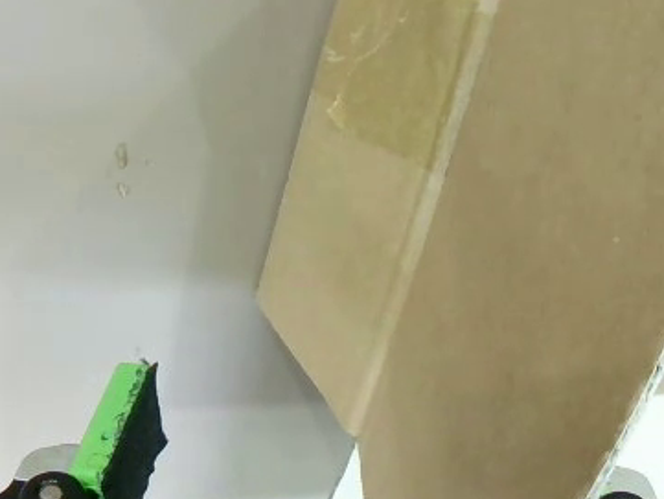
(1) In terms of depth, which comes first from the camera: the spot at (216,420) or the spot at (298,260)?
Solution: The spot at (298,260)
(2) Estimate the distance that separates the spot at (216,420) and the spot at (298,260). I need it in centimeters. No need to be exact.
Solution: 12cm
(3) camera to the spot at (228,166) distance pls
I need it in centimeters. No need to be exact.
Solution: 28cm
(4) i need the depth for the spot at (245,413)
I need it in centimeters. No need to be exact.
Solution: 34cm
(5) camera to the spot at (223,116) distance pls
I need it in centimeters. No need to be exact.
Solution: 27cm
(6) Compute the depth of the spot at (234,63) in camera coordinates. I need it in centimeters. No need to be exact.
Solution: 26cm
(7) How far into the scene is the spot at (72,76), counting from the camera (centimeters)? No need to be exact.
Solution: 23cm
